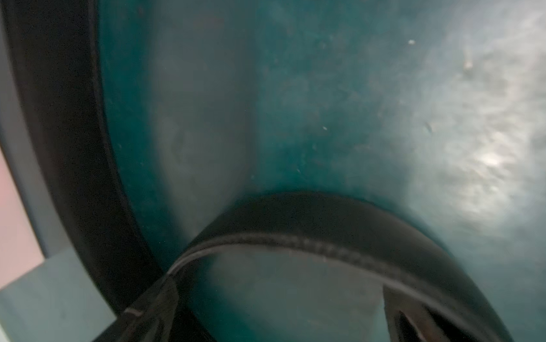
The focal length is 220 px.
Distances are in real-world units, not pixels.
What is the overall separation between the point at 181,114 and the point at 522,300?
0.514 ft

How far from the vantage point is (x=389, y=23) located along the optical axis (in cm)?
6.7

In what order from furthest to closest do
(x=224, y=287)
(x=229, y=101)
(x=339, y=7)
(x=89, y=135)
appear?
(x=224, y=287) > (x=89, y=135) > (x=229, y=101) > (x=339, y=7)

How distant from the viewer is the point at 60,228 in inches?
6.55

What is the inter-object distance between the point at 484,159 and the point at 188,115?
0.115 metres

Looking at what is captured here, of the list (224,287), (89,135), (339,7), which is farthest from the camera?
(224,287)

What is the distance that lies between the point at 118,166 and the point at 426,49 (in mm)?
153

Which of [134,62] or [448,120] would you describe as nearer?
[448,120]

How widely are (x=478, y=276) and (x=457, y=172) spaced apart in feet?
0.141

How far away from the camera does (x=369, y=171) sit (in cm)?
8.4

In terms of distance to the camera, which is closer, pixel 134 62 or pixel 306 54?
pixel 306 54

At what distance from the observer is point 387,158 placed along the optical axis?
81 millimetres

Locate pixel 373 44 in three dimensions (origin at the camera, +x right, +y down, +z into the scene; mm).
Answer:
(32, -39, 70)

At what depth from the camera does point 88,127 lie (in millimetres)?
113

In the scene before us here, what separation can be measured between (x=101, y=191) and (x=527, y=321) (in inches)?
8.06

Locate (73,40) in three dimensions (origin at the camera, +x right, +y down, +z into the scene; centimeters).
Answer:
(-9.1, -5.6, 9.8)

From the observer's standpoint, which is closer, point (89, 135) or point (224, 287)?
point (89, 135)

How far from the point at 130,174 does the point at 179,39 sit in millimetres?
78

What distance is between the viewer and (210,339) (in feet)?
0.512

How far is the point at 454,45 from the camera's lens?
2.52 inches

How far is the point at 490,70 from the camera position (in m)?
0.063

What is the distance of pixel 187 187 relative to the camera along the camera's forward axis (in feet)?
0.379

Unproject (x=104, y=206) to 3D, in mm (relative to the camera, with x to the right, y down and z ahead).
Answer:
(-96, 19, 124)
